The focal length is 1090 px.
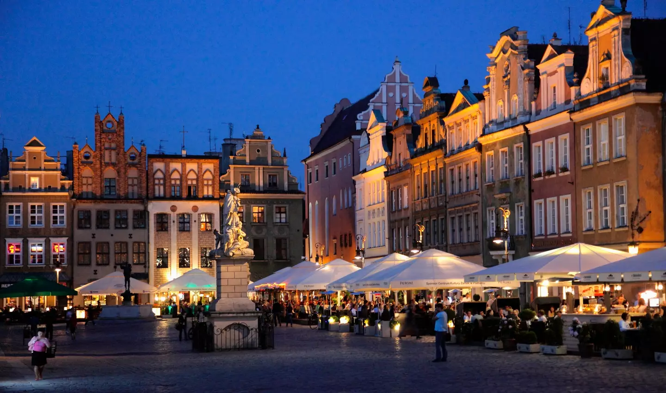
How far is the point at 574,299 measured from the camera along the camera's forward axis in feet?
134

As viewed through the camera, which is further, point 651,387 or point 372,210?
point 372,210

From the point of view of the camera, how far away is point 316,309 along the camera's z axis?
62.5m

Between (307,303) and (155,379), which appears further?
(307,303)

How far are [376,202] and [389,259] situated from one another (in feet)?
97.6

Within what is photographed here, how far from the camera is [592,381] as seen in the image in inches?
789

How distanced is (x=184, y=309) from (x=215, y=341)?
17.6m

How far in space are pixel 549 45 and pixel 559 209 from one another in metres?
7.46

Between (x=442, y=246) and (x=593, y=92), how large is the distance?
66.8 ft

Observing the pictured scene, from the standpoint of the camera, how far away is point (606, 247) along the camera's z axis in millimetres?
43250

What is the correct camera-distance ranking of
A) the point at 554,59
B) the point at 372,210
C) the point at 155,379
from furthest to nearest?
the point at 372,210 → the point at 554,59 → the point at 155,379

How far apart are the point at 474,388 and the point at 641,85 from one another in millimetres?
24674

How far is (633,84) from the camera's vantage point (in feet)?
134

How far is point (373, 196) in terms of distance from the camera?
250 ft

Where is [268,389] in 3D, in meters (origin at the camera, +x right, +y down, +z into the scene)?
(-1.17, 3.54, 19.86)

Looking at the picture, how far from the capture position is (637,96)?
40719mm

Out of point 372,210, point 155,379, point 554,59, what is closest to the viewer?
point 155,379

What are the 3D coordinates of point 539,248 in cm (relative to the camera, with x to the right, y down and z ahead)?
(934, 234, 4900)

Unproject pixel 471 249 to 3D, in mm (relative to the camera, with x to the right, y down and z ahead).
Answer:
(7364, 2828, 57719)

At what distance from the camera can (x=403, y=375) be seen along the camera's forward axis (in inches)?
882

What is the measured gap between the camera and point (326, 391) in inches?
754

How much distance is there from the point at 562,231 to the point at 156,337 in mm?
18134

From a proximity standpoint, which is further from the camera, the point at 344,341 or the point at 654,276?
the point at 344,341
